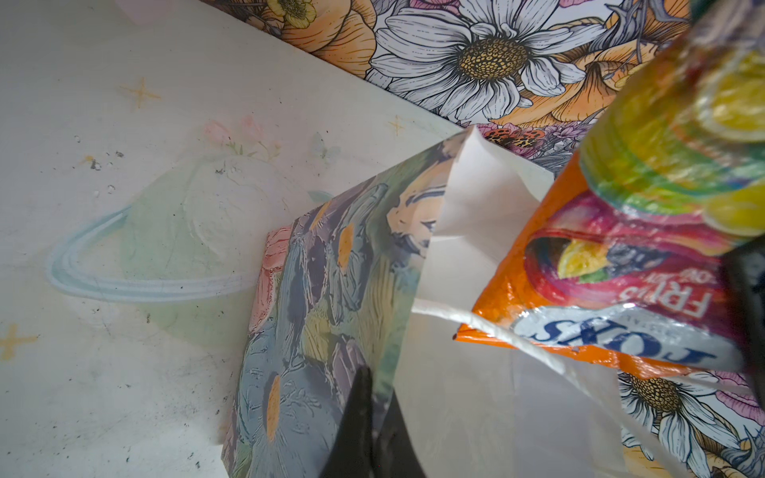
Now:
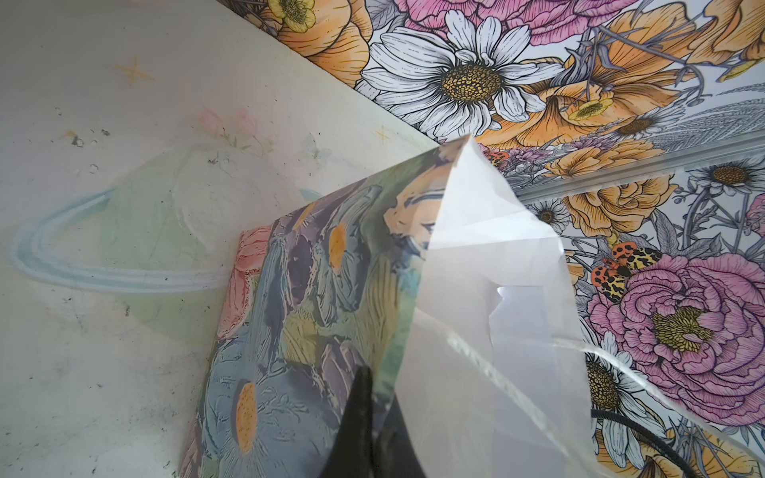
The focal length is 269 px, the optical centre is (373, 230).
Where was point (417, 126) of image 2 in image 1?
[437, 110]
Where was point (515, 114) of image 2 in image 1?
[548, 88]
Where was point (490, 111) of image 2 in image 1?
[518, 87]
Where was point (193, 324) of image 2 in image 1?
[208, 329]
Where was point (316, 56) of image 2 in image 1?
[321, 50]
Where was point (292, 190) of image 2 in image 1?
[300, 193]
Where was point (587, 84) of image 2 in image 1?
[637, 43]
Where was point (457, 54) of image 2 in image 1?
[472, 29]
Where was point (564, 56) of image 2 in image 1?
[605, 15]
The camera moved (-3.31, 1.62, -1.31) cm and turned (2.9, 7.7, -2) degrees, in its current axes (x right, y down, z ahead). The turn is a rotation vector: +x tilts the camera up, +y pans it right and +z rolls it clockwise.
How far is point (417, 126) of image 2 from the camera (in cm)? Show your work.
Match in image 1: (437, 110)
Lens distortion: small, but non-square pixels can throw off triangulation
Depth by eye ≈ 56.4 cm
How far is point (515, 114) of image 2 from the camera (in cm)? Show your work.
Match in image 1: (548, 88)
Lens distortion: small, but non-square pixels can throw off triangulation
Depth by eye ≈ 52.3 cm
